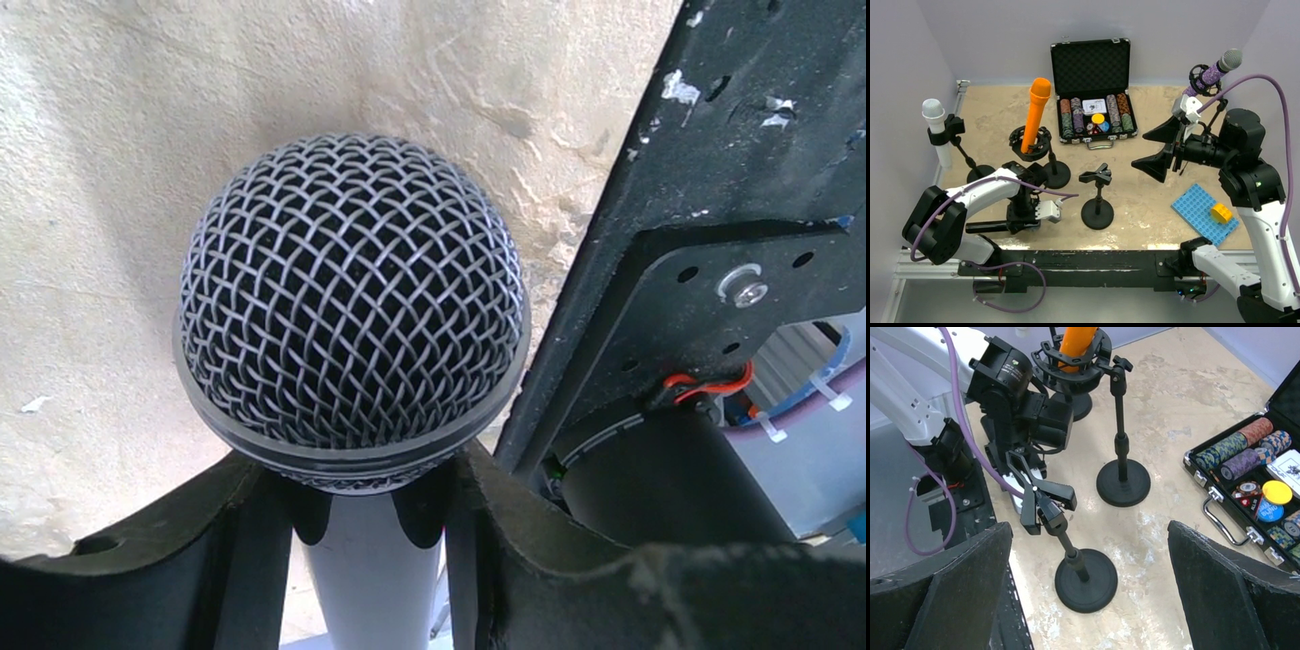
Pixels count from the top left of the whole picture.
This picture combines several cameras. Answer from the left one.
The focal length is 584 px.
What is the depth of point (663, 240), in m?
0.157
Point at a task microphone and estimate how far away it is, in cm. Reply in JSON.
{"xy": [349, 325], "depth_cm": 8.3}
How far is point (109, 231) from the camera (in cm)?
11.3
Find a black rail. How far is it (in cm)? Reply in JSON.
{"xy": [712, 147], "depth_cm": 13.6}
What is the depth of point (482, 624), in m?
0.075
